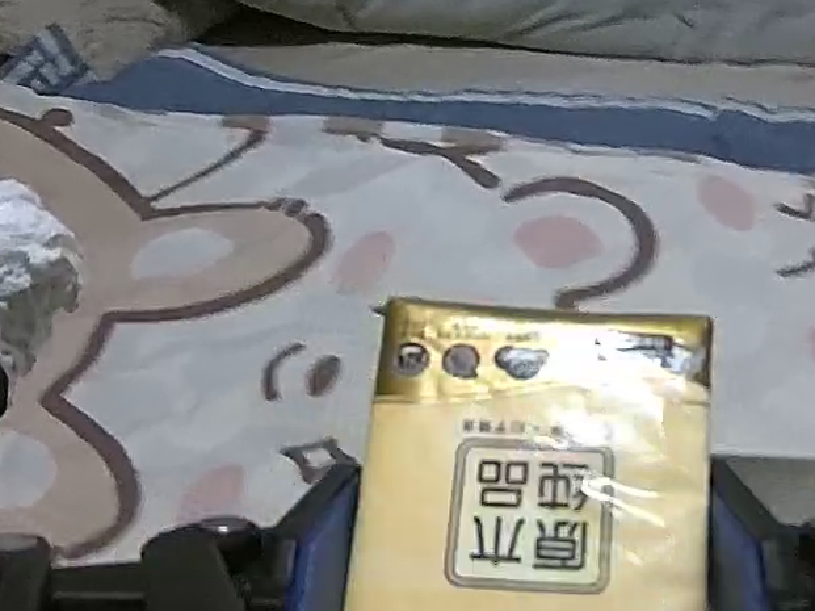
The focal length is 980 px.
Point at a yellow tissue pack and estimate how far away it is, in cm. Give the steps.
Location: (526, 570)
Opposite edges: (357, 520), (706, 529)
Size in pixels = √((706 − 357)² + (529 − 520)²) = 349 px
Physical size ≈ 4.4 cm
Depth = focal length × physical size ÷ size in pixels = 980 × 4.4 ÷ 349 = 12.4 cm
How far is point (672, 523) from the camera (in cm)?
11.7
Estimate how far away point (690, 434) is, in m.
0.123
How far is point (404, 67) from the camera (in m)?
0.765
